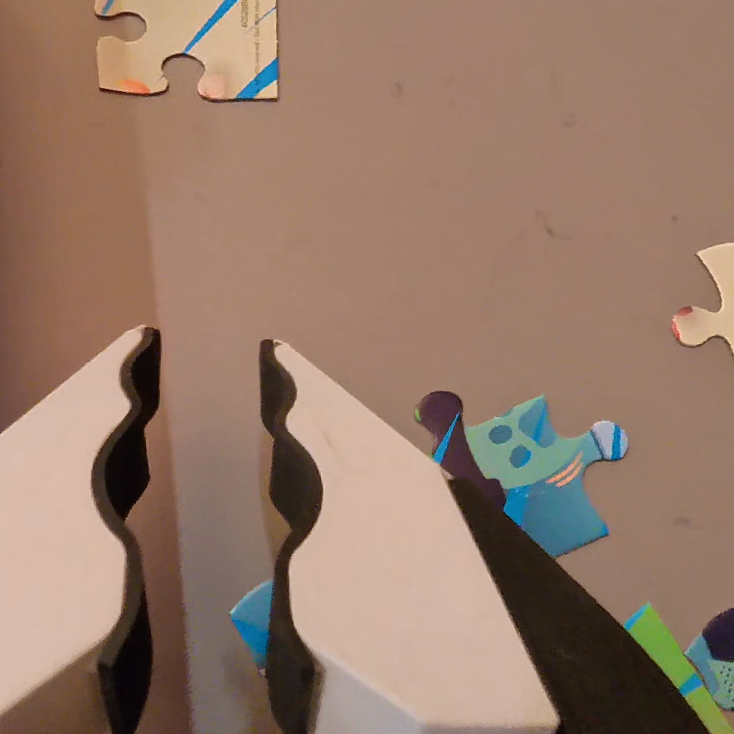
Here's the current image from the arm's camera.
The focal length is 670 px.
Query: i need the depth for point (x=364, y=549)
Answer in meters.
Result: roughly 0.084 meters
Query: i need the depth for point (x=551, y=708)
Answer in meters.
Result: roughly 0.069 meters
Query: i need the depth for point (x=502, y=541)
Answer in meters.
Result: roughly 0.089 meters
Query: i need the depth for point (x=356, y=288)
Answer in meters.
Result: roughly 0.214 meters
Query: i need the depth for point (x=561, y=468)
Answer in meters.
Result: roughly 0.215 meters
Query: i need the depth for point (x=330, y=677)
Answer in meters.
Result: roughly 0.068 meters
